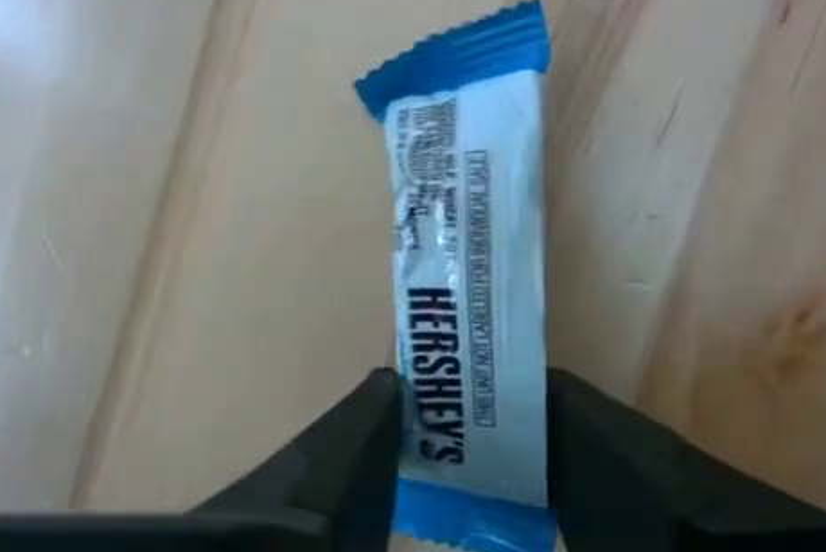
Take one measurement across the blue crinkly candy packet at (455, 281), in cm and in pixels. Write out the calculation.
Real size ~ 8.1 cm
Opposite edges: (452, 30), (459, 546)
Apparent size = sqrt((459 - 452)**2 + (546 - 30)**2) = 516 px
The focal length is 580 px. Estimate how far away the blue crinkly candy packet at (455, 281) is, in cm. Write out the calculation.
Depth = focal length * real size / apparent size = 580 * 8.1 / 516 = 9.1 cm
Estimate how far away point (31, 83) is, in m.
0.115
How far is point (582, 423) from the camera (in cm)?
8.4
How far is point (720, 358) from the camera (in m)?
0.096
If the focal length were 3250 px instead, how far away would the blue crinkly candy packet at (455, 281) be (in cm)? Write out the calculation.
Depth = focal length * real size / apparent size = 3250 * 8.1 / 516 = 51.0 cm
